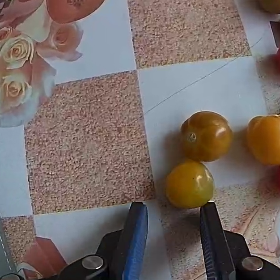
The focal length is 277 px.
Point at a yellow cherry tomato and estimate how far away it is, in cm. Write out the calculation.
Location: (188, 183)
Edges: (165, 196), (210, 174)
Size in the image = √((210 - 165)² + (196 - 174)²) = 50 px
True size ≈ 2.1 cm
Depth = focal length × true size / size in the image = 277 × 2.1 / 50 = 11.6 cm
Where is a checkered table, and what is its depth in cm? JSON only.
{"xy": [185, 14], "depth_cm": 14.6}
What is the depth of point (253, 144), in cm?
12.2
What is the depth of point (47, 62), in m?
0.137
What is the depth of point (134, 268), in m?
0.083
